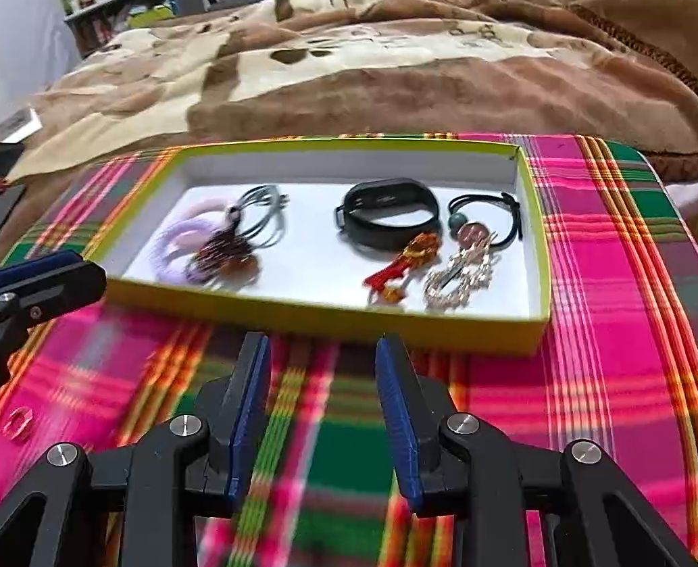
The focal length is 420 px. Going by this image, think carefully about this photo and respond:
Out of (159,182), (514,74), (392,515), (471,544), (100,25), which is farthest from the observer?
(100,25)

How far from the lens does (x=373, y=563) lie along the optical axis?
0.142m

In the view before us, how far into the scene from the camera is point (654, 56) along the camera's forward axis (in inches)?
20.29

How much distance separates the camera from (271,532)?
0.154 meters

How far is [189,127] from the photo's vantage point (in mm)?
574

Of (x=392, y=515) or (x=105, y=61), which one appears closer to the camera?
(x=392, y=515)

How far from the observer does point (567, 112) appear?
0.449 meters

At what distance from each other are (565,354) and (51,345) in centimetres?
32.0

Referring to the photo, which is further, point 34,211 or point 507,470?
point 34,211

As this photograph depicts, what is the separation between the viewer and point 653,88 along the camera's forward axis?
480 mm

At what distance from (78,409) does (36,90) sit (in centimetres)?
218.2

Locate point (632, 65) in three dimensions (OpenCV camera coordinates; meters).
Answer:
(0.502, -0.354, 0.520)

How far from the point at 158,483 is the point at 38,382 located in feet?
0.754

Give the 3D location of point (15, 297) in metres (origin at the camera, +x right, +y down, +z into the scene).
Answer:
(-0.122, 0.009, 0.117)

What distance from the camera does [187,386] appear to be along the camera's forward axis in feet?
0.685

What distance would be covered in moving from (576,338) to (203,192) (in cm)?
30.2

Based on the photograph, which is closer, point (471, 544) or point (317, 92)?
point (471, 544)

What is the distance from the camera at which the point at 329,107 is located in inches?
21.54

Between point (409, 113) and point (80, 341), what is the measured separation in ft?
1.545

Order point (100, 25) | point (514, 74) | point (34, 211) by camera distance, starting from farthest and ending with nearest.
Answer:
point (100, 25)
point (514, 74)
point (34, 211)

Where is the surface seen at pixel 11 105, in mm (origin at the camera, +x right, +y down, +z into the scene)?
(-1589, -799, 1339)

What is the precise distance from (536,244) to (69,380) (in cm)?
29.2

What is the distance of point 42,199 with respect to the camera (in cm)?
49.0
